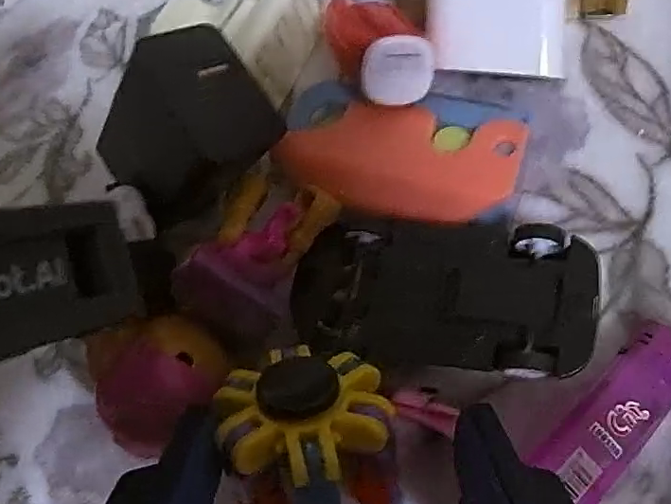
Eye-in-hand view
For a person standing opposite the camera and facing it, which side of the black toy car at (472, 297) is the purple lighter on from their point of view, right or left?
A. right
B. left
B
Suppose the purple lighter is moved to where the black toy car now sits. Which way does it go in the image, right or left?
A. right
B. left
B
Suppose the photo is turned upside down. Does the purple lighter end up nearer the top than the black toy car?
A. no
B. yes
B
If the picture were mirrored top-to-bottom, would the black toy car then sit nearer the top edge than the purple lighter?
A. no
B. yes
A
